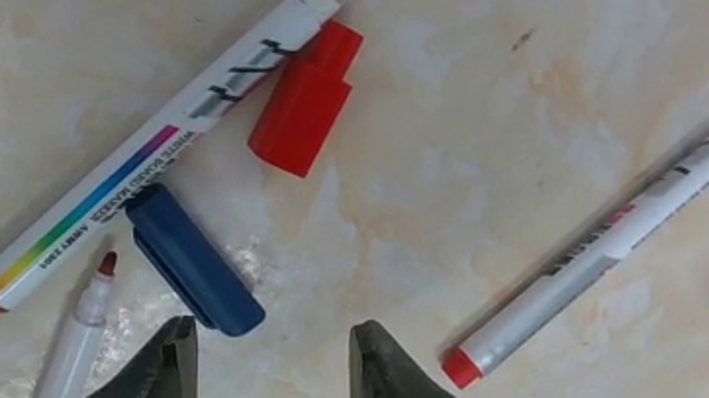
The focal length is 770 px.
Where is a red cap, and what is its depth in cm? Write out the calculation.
Pixel: (310, 95)
Edges: (273, 166), (345, 26)
Span in pixels = sqrt((345 - 273)**2 + (166 - 26)**2) = 157 px
Physical span ~ 3.4 cm
Depth = focal length * physical span / span in pixels = 770 * 3.4 / 157 = 16.7 cm
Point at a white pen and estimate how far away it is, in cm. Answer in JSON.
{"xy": [6, 281], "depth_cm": 16.4}
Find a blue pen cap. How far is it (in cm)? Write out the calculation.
Pixel: (171, 242)
Edges: (135, 196), (245, 332)
Span in pixels = sqrt((245 - 135)**2 + (332 - 196)**2) = 175 px
Physical span ~ 4.2 cm
Depth = focal length * physical span / span in pixels = 770 * 4.2 / 175 = 18.5 cm
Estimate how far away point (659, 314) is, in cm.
22.9
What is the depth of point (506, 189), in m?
0.199
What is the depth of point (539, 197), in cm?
20.2
